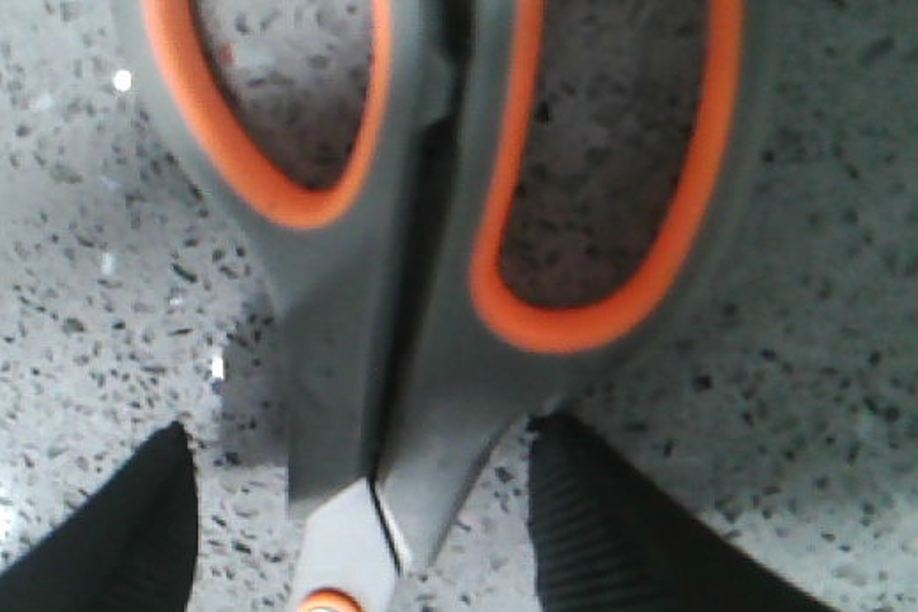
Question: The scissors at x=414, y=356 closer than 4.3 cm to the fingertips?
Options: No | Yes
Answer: Yes

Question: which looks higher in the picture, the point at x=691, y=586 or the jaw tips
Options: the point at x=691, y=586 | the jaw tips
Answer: the jaw tips

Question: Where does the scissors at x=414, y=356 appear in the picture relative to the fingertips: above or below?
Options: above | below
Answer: above

